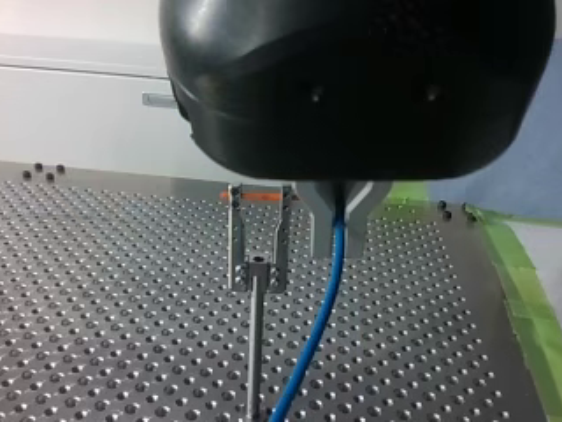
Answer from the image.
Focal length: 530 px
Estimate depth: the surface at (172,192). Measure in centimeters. Looks like 67.3 cm.
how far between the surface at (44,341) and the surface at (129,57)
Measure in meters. About 0.875 m apart.
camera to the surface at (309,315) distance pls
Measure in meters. Approximately 0.453 m.
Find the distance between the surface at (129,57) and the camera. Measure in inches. Roughly 45.6 in from the viewpoint.
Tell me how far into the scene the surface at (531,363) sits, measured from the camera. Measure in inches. The surface at (531,363) sits about 16.3 in away.
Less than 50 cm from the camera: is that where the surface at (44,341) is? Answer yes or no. yes
